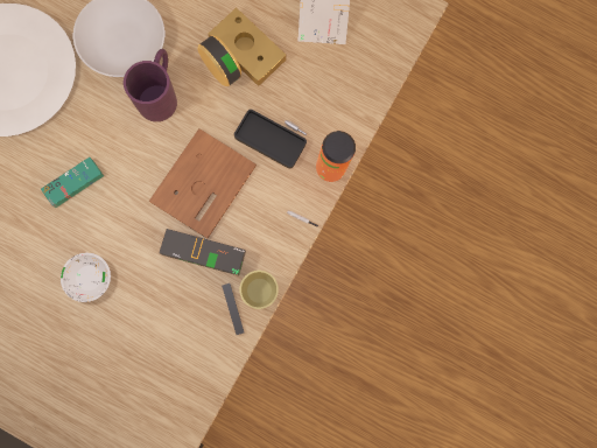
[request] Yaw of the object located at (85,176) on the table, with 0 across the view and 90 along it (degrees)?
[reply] 36
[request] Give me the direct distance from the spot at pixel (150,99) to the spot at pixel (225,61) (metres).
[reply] 0.16
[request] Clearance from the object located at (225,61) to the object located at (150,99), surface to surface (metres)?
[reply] 0.05
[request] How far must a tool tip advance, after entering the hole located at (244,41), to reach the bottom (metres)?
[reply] 0.02
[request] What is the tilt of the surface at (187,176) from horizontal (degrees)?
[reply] 0
